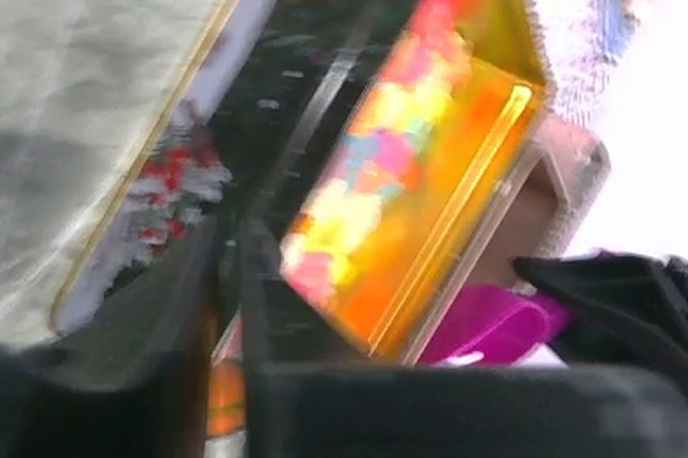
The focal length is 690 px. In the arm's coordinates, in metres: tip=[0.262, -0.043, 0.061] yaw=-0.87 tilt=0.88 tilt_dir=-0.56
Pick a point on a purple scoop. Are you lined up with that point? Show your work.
Purple scoop: pixel (494, 323)
Spot straight below the gripper: (76, 135)
Error right in the image ≈ 0.189 m
Error up in the image ≈ -0.193 m
Image right, in the arm's axes = (cos(yaw), sin(yaw)) = (cos(-0.87), sin(-0.87)) = (0.645, -0.764)
Image up, in the arm's axes = (-sin(yaw), cos(yaw)) = (0.764, 0.645)
Move = error right × image right + error up × image up = 0.189 × (0.645, -0.764) + (-0.193) × (0.764, 0.645) = (-0.026, -0.269) m
Target = tip + move = (0.262, -0.043) + (-0.026, -0.269) = (0.236, -0.312) m
Length of the move = √((-0.026)² + (-0.269)²) = 0.270 m
Lined up (within 0.02 m)? 0.270 ≥ 0.02, so no
